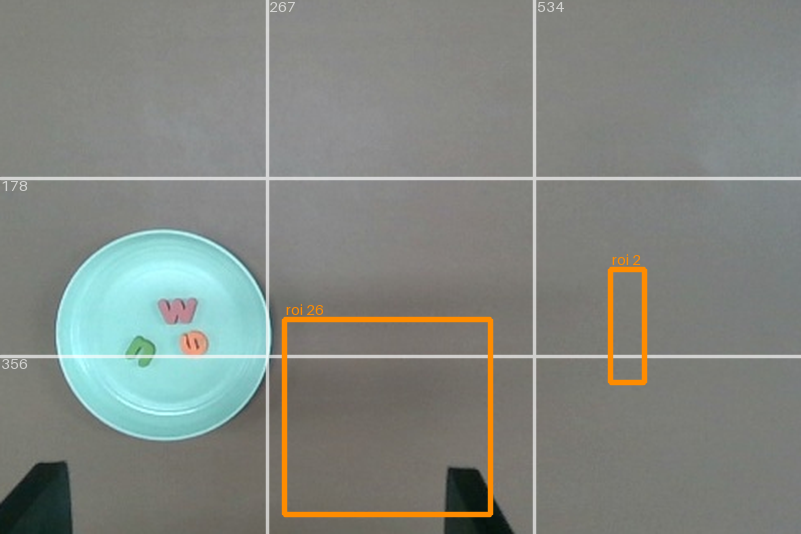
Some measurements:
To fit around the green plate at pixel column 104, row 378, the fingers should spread 19.9 centimeters.
